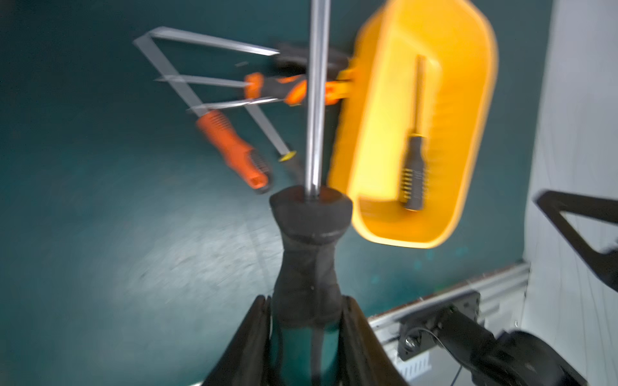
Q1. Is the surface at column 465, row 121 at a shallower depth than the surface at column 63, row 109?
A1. No.

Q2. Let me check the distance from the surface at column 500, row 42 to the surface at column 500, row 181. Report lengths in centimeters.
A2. Approximately 21.9 cm.

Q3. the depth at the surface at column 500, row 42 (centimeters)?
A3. Approximately 35.0 cm.

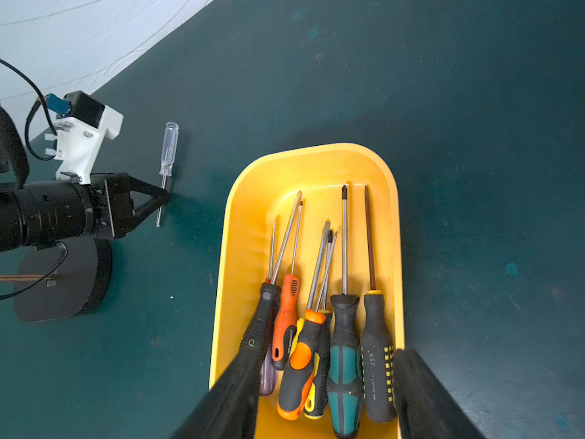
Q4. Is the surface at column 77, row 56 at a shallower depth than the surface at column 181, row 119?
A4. No.

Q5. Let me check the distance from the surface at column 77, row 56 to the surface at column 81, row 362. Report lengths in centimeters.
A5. Approximately 50.8 cm.

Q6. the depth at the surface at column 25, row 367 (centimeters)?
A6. Approximately 47.4 cm.

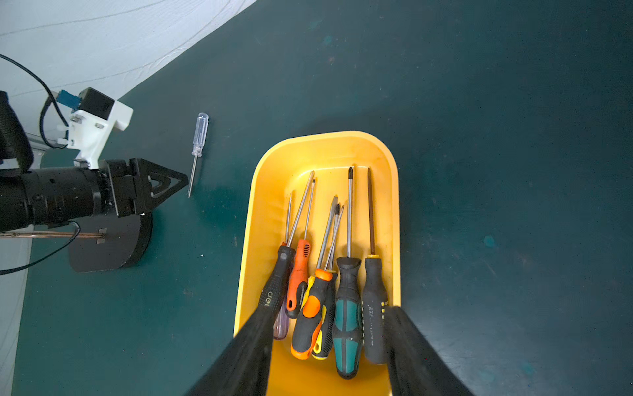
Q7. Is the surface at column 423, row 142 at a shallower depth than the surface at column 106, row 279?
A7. Yes.

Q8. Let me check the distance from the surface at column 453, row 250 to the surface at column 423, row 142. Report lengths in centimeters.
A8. Approximately 12.4 cm.

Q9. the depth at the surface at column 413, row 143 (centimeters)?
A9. Approximately 28.0 cm.

